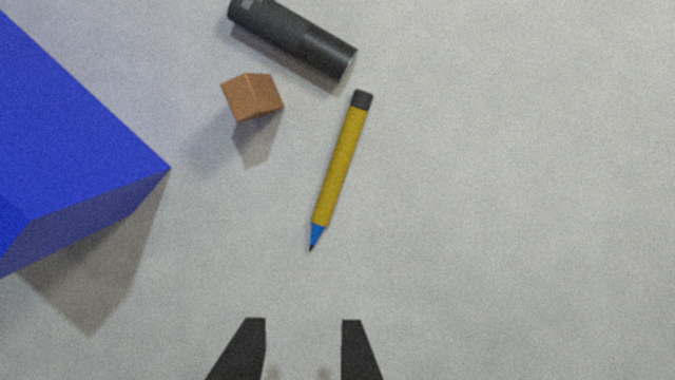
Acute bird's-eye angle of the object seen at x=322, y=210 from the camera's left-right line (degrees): 71°
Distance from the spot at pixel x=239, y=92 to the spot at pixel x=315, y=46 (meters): 0.050m
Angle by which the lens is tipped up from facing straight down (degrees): 13°
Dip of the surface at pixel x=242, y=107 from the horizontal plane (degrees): 0°
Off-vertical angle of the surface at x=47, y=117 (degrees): 0°
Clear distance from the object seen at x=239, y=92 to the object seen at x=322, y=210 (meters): 0.035m
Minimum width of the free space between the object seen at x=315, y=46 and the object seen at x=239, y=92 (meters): 0.015m
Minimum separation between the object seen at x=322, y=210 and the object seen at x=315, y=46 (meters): 0.008m
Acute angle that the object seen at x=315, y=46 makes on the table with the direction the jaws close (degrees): 28°
